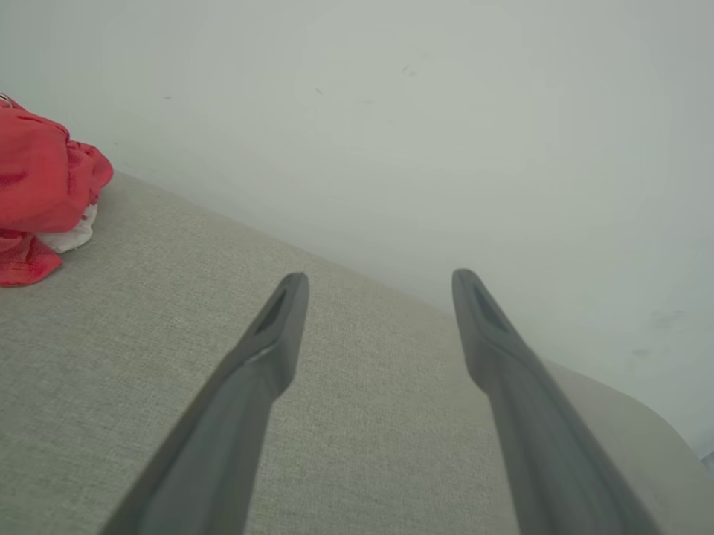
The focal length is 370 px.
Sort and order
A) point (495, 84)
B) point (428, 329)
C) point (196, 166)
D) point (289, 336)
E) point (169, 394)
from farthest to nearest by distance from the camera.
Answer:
point (196, 166) → point (495, 84) → point (428, 329) → point (169, 394) → point (289, 336)

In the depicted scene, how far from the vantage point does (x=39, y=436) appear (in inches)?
7.83

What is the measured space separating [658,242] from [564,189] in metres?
0.237

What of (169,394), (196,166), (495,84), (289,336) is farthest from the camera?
(196,166)

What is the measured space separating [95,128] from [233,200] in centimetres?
24.2

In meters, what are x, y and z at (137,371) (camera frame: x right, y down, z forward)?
(-0.141, 0.067, 0.247)

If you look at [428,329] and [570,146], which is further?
[570,146]

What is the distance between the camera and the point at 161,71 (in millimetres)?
561

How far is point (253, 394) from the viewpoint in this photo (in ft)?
0.247

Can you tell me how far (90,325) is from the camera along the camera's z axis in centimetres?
25.9

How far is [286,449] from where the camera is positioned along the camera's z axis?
247mm

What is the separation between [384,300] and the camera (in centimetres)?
45.6

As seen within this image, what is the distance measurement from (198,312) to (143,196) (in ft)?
0.632

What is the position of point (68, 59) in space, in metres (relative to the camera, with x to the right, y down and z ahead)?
(-0.438, -0.317, 0.563)

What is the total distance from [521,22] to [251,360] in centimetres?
61.7

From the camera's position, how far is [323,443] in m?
0.261

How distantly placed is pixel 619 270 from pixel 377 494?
2.208 ft

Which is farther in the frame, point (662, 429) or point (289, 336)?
point (662, 429)

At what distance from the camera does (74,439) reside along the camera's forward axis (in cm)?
20.4

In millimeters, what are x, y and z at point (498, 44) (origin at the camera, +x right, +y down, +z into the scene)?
(209, -333, 505)

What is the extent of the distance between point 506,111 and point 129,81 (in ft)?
1.924

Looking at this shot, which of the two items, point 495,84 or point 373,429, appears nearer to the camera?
point 373,429

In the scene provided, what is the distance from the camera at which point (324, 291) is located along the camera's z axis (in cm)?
41.4
